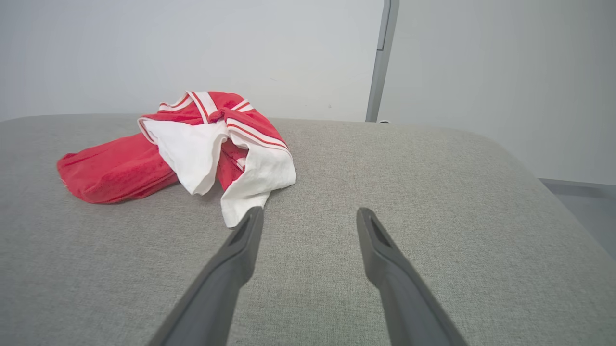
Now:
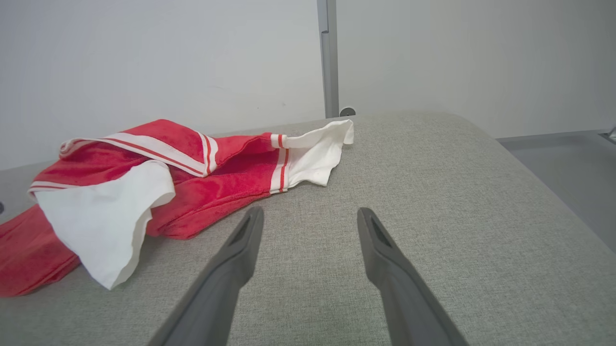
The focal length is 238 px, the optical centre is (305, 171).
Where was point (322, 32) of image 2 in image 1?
[377, 50]
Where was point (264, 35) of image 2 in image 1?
[327, 41]
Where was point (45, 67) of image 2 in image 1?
[130, 31]
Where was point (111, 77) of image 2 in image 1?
[185, 52]
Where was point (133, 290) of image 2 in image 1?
[211, 212]
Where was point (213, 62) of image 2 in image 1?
[277, 56]
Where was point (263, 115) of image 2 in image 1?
[308, 112]
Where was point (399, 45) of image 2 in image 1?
[443, 73]
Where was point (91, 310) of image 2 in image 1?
[173, 221]
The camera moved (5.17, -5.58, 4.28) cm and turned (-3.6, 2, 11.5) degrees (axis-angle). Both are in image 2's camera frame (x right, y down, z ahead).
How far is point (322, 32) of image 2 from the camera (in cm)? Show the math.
Match in image 1: (377, 50)
Lens distortion: small
Without the rotation = (377, 50) rotated by (3.6, -2, -11.5) degrees = (343, 20)
Shift in x = 343 - 322 = 21 px
Pixels from centre = 343 - 305 = 38 px
Depth = (focal length × move right - pixels from centre × move ahead) / shift = (238 × 5.17 - 38 × 4.28) / 21 = (1230.46 - 162.64) / 21 = 1067.82 / 21 = 50.8 cm
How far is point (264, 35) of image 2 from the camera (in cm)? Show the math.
Match in image 1: (327, 41)
Lens distortion: small
Without the rotation = (327, 41) rotated by (3.6, -2, -11.5) degrees = (291, 20)
Shift in x = 291 - 264 = 27 px
Pixels from centre = 291 - 305 = -14 px
Depth = (focal length × move right - pixels from centre × move ahead) / shift = (238 × 5.17 - (-14) × 4.28) / 27 = (1230.46 - (-59.92)) / 27 = 1290.38 / 27 = 47.8 cm
